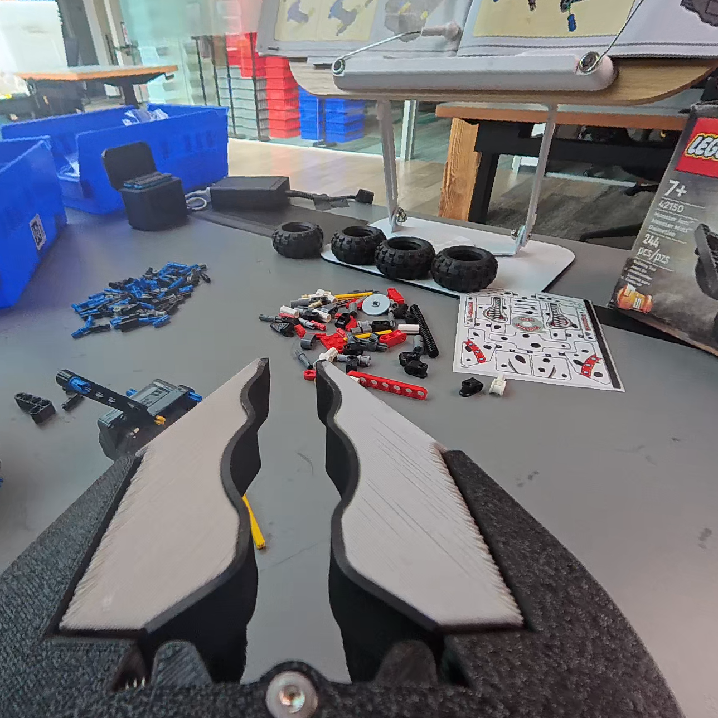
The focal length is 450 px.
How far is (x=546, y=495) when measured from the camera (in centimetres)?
23.8

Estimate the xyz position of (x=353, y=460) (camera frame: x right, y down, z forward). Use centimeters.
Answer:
(-0.2, 2.2, 9.4)

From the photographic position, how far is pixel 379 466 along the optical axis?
0.299ft

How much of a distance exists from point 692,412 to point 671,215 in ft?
0.465

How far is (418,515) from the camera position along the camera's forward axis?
0.080 meters

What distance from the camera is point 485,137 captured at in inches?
68.64

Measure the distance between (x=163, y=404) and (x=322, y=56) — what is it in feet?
1.195

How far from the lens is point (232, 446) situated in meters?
0.092

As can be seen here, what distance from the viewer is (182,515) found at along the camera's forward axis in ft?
0.241

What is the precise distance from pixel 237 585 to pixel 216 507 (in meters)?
0.016

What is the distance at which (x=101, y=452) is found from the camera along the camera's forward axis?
0.799ft

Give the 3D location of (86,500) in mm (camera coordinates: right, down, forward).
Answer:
(-51, 27, 74)

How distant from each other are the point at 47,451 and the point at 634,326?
43.0 centimetres

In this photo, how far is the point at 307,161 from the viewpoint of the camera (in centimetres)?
421.9

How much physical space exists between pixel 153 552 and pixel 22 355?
1.159 ft

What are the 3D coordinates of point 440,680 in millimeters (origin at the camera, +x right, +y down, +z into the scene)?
(11, 46, 61)

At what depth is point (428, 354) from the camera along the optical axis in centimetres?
34.0
